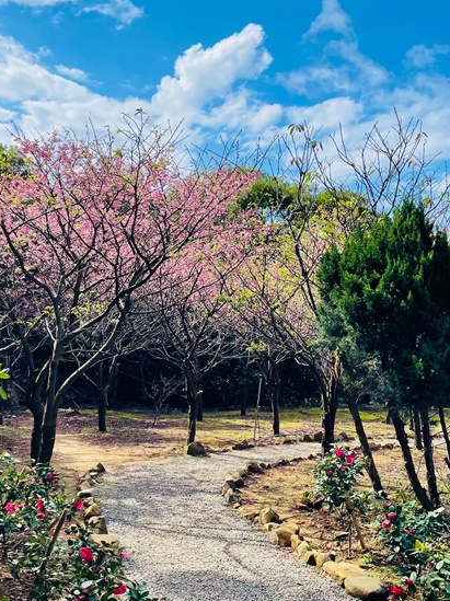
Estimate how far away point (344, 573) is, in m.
4.730
